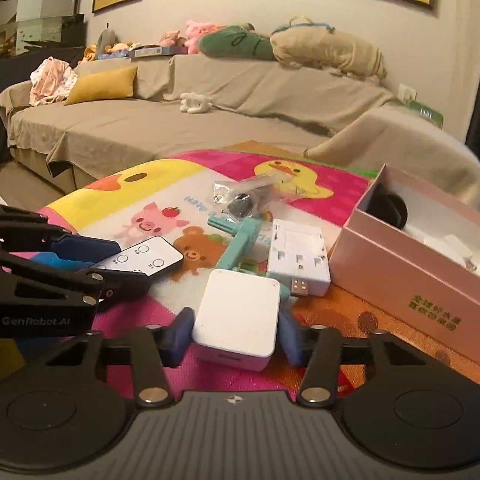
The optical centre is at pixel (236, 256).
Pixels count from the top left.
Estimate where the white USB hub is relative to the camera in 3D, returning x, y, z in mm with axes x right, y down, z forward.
[51, 5, 214]
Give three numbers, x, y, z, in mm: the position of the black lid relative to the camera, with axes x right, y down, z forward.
[172, -43, 276]
